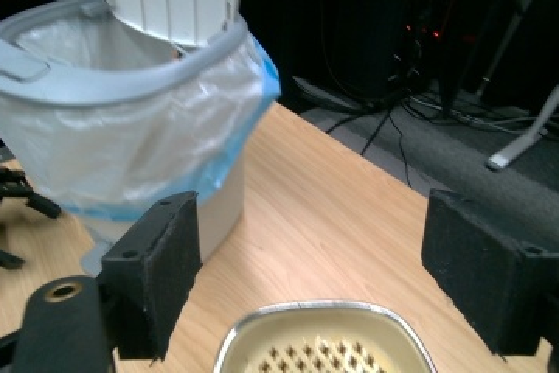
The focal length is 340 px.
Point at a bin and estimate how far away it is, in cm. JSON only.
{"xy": [109, 117], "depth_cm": 21.5}
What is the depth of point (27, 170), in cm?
28.3
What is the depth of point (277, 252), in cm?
42.4
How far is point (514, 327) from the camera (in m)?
0.07
